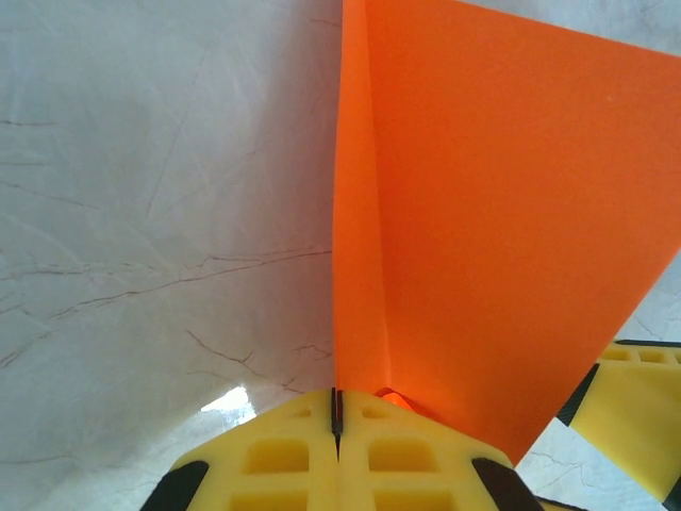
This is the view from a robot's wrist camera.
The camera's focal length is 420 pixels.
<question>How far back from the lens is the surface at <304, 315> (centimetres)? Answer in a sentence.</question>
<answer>The surface at <304, 315> has a depth from the camera of 10.7cm.</answer>
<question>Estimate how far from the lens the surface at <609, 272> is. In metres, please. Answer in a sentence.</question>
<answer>Relative to the camera, the surface at <609, 272> sits at a depth of 0.089m.</answer>
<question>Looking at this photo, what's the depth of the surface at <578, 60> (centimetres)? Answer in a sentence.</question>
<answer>The camera sees the surface at <578, 60> at a depth of 8.6cm.</answer>
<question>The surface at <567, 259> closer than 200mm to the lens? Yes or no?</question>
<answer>Yes</answer>
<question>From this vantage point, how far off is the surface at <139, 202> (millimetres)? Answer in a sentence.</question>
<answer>The surface at <139, 202> is at a depth of 81mm.</answer>
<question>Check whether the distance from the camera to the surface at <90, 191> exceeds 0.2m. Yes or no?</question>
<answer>No</answer>
